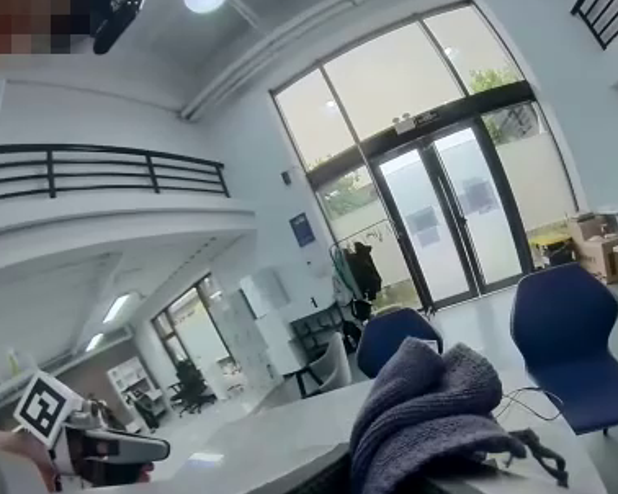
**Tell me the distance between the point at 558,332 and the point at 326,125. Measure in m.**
I get 3.98 metres.

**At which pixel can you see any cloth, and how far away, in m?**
420,411, 0.07 metres

